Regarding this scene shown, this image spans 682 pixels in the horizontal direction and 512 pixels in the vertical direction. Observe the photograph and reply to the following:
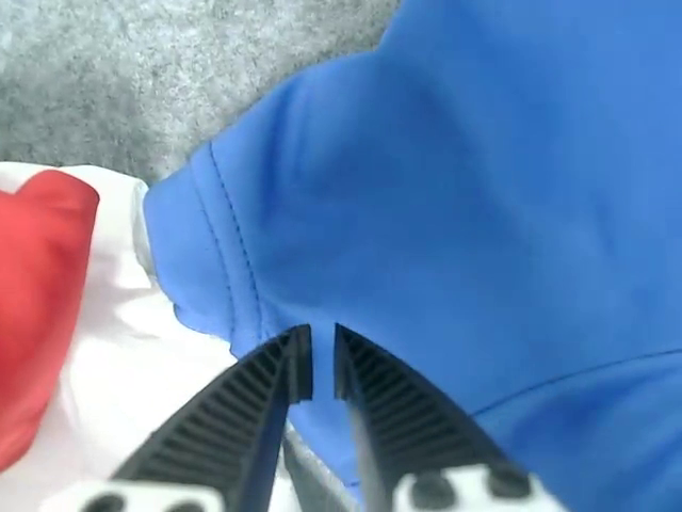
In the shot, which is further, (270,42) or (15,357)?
(270,42)

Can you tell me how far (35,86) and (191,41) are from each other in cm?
6.0

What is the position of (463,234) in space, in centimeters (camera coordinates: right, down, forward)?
(4.0, -0.7, 15.5)

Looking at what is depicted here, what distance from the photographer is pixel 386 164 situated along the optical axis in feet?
0.49

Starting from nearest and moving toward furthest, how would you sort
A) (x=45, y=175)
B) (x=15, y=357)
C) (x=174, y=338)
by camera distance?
(x=15, y=357) → (x=45, y=175) → (x=174, y=338)

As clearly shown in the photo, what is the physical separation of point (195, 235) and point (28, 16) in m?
0.11

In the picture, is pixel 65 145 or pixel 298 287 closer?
pixel 298 287

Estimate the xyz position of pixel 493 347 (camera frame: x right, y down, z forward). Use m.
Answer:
(0.050, 0.029, 0.158)

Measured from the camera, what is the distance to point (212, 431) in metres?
0.09

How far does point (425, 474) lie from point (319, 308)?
7.5 cm

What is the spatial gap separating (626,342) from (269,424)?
125mm

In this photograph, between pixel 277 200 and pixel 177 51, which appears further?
pixel 177 51

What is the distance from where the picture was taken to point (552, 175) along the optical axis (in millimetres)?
155

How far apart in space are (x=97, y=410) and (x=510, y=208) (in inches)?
5.54

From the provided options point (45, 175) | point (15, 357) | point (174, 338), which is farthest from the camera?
point (174, 338)

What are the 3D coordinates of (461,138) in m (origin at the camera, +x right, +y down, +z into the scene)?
(0.038, -0.038, 0.152)

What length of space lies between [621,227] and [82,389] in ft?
0.57

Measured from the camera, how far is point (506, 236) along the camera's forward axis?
6.15 inches

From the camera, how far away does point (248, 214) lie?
0.14 metres

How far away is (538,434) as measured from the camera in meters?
0.16

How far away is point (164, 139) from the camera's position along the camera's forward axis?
0.17 metres

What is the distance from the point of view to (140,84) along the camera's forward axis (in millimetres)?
170

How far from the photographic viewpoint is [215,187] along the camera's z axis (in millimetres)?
135
